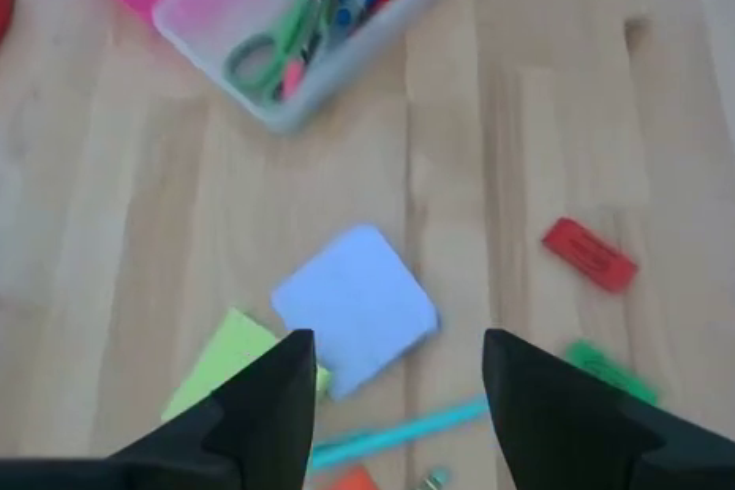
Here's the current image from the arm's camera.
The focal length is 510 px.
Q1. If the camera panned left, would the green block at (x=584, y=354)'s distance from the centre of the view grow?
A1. yes

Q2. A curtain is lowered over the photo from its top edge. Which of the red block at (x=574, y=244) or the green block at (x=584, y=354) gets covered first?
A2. the red block

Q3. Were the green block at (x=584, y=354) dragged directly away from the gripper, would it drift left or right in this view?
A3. right

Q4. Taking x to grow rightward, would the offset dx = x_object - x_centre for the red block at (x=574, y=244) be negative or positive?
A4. positive

